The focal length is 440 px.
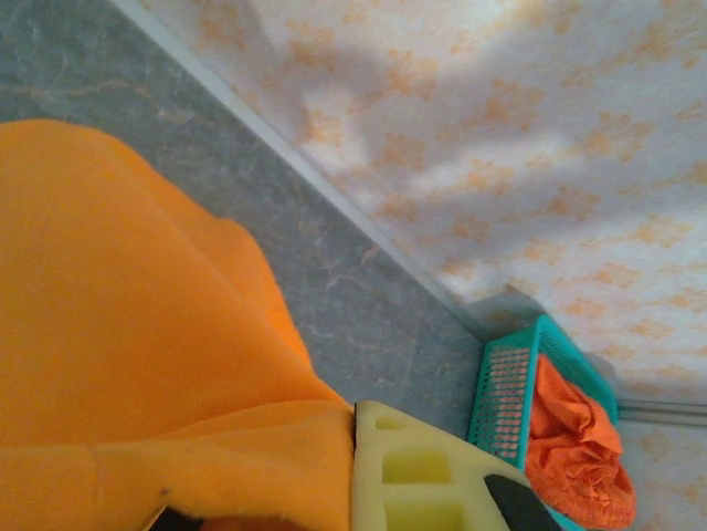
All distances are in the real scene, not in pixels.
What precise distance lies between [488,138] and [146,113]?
32.0cm

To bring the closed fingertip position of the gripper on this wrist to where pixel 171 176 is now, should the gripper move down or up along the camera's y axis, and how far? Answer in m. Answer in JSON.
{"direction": "up", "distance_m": 0.116}

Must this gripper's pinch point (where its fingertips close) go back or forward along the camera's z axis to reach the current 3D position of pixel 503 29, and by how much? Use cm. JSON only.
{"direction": "forward", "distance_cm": 24.1}

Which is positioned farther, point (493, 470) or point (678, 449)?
point (678, 449)

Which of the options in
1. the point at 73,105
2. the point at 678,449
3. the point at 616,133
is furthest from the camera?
the point at 678,449

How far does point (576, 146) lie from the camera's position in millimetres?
401

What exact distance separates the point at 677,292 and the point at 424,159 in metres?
0.356

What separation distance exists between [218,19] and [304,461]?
1.445 ft

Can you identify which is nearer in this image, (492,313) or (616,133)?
(616,133)

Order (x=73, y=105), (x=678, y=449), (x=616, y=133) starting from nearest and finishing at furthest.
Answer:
(x=73, y=105), (x=616, y=133), (x=678, y=449)

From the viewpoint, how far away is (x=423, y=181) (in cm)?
50.3

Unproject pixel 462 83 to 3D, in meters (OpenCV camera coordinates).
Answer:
(0.101, -0.162, 0.384)

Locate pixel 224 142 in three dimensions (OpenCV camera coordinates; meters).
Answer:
(-0.124, -0.125, 0.435)

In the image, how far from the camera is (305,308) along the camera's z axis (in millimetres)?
475

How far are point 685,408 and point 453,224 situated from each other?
58.5 centimetres

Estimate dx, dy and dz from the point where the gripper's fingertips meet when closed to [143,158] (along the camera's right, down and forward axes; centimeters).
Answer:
(-17.9, -12.8, 28.1)

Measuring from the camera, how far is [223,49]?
42.9 centimetres

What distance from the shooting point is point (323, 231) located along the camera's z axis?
50.8 centimetres

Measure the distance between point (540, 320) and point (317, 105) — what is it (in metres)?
0.440

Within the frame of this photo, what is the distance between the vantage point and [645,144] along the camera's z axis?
377 millimetres

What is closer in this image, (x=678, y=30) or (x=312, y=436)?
(x=312, y=436)

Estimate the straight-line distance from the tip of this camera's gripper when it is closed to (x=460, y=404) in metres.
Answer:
0.601

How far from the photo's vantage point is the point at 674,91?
33.4 centimetres

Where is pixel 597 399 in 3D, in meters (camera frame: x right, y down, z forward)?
(0.459, 0.245, 0.794)

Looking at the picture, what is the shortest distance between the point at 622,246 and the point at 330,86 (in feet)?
1.211

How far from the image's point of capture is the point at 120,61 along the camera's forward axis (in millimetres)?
375

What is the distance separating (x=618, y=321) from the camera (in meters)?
0.618
